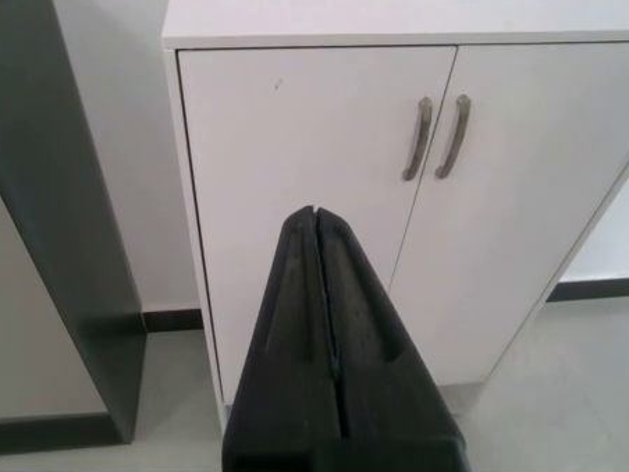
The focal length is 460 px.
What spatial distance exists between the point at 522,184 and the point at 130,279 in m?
0.680

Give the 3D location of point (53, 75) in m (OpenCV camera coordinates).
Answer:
(-0.314, -0.192, 0.530)

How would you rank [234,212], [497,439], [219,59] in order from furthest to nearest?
[497,439], [234,212], [219,59]

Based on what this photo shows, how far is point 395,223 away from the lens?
0.518m

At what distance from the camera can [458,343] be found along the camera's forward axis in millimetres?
724

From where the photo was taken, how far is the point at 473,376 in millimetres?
814

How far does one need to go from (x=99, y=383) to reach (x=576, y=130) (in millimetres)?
675

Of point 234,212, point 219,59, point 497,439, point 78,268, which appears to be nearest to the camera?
point 219,59

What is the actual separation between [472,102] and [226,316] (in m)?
0.368

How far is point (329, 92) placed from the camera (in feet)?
1.277

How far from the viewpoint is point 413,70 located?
39.1cm

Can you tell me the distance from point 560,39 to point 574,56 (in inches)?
0.95

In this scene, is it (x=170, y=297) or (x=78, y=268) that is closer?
(x=78, y=268)

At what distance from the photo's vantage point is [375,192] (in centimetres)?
47.9

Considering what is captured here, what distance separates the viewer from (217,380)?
0.682m

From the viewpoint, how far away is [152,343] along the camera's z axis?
95.2 cm

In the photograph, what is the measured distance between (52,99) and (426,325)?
0.571m

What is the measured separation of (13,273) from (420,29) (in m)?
0.464

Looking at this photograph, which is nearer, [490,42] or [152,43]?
[490,42]

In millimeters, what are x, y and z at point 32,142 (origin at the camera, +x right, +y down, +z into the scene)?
(-299, -99, 466)

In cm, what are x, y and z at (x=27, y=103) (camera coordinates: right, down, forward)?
(-30.1, -13.8, 45.9)

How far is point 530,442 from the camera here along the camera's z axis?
899 millimetres
